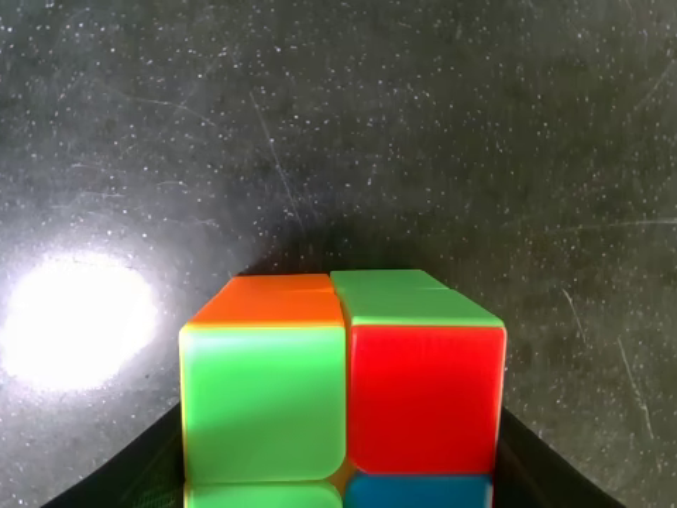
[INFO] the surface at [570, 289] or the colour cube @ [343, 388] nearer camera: colour cube @ [343, 388]
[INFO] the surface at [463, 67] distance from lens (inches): 4.6
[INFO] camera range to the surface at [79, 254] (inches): 4.5
